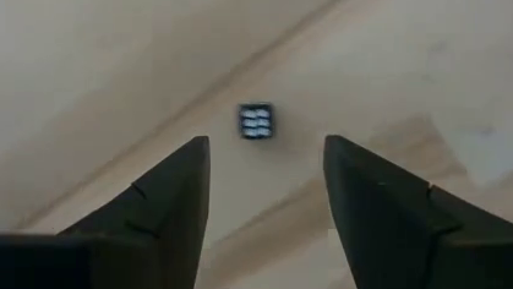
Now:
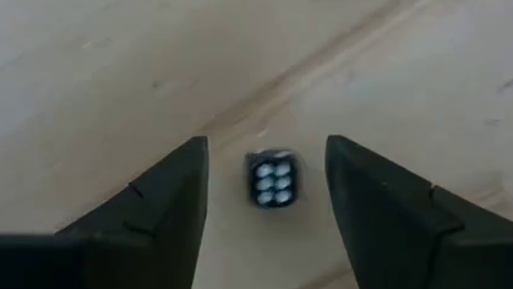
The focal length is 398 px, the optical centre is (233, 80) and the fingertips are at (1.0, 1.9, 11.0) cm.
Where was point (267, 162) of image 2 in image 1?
[251, 108]
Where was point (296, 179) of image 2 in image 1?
[273, 118]
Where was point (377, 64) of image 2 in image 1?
[334, 37]
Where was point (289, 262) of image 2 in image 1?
[271, 178]
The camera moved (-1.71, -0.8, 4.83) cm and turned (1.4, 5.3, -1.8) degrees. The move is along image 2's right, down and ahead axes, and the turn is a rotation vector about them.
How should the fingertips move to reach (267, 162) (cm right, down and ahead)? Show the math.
In image 1: (251, 108)
Lens distortion: small
Corrected for the turn = (251, 108) rotated by (-1.4, -5.3, 1.8) degrees = (213, 118)
Parallax in x = 213 - 267 = -54 px
Pixels from centre = 213 - 233 = -20 px
Depth = (focal length * move right - pixels from centre * move ahead) / parallax = (398 * (-1.71) - (-20) * 4.83) / (-54) = (-680.58 - (-96.6)) / (-54) = -583.98 / (-54) = 10.8 cm
Right of the camera = (x - centre x) * depth / focal length = (267 - 233) * 10.8 / 398 = 0.9 cm
Down from the camera = (y - centre y) * depth / focal length = (162 - 80) * 10.8 / 398 = 2.2 cm
Offset = (right, down, depth) - fingertips = (0.9, 2.2, 10.8) - (1.0, 1.9, 11.0) = (-0.1, 0.3, -0.2) cm
Is that point where the fingertips would close? yes
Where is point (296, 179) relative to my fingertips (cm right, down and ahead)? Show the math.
In image 1: (273, 118)
Lens distortion: small
Corrected for the turn = (273, 118) rotated by (-1.4, -5.3, 1.8) degrees = (235, 128)
Parallax in x = 235 - 296 = -61 px
Pixels from centre = 235 - 233 = 2 px
Depth = (focal length * move right - pixels from centre * move ahead) / parallax = (398 * (-1.71) - 2 * 4.83) / (-61) = (-680.58 - 9.66) / (-61) = -690.24 / (-61) = 11.3 cm
Right of the camera = (x - centre x) * depth / focal length = (296 - 233) * 11.3 / 398 = 1.8 cm
Down from the camera = (y - centre y) * depth / focal length = (179 - 80) * 11.3 / 398 = 2.8 cm
Offset = (right, down, depth) - fingertips = (1.8, 2.8, 11.3) - (1.0, 1.9, 11.0) = (0.8, 0.9, 0.3) cm
Is that point where the fingertips would close? yes
